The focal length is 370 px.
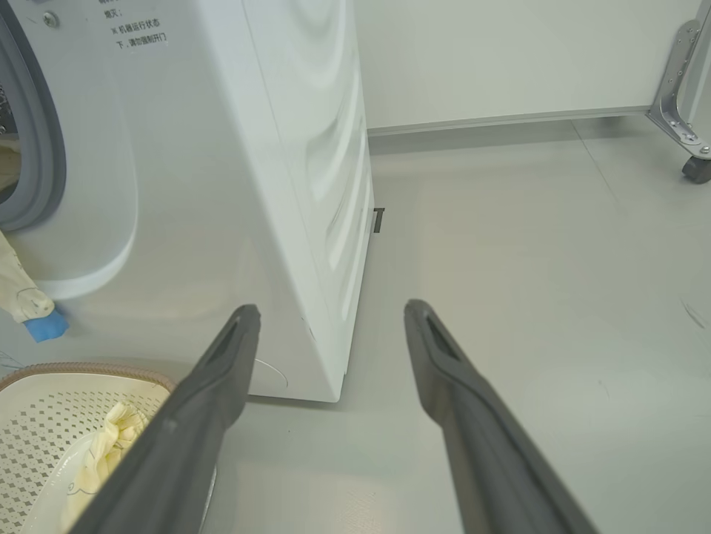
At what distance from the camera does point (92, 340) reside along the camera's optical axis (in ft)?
1.389

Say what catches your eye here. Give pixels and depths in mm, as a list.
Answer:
- washing machine [215,185]: 232 mm
- caster wheel [701,167]: 681 mm

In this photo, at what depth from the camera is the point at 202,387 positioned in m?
0.077

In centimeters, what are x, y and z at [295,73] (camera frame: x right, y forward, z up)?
(-4.6, 27.8, 14.7)

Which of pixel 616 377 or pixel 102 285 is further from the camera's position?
pixel 616 377

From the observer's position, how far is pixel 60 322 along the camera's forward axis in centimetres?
37.2

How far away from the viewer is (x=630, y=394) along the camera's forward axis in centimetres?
44.8

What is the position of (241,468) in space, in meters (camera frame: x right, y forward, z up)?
(-0.138, 0.439, -0.246)

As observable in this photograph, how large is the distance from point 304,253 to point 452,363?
0.230 meters

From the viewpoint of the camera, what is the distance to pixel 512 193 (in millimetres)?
756

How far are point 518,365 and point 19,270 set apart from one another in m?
0.577

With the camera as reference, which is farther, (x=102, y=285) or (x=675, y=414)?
(x=675, y=414)

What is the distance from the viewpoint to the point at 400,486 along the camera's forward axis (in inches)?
16.02

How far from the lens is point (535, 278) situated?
592 mm

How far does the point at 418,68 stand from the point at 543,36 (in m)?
0.236

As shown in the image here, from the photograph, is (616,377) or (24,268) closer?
(24,268)

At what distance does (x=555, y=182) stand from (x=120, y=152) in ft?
2.531

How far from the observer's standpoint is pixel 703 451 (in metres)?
0.394
